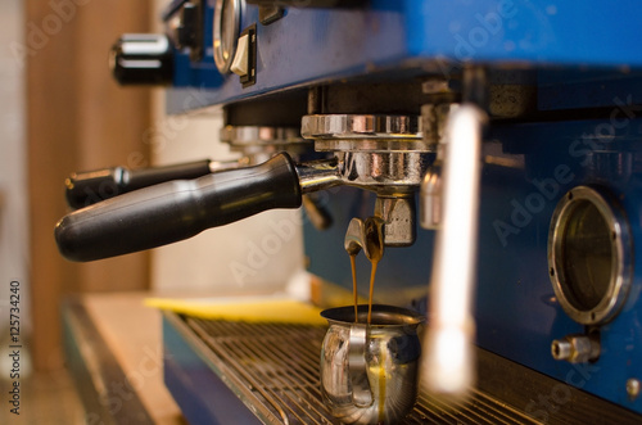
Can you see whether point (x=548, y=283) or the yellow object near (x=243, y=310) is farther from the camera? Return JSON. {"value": "yellow object near (x=243, y=310)"}
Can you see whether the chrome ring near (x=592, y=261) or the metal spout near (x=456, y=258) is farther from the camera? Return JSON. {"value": "chrome ring"}
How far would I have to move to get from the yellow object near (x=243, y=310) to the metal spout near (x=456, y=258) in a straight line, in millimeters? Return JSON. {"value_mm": 554}
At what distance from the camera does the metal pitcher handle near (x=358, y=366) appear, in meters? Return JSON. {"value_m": 0.628}
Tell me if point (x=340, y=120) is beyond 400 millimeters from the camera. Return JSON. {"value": true}
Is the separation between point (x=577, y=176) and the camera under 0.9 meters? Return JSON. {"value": true}
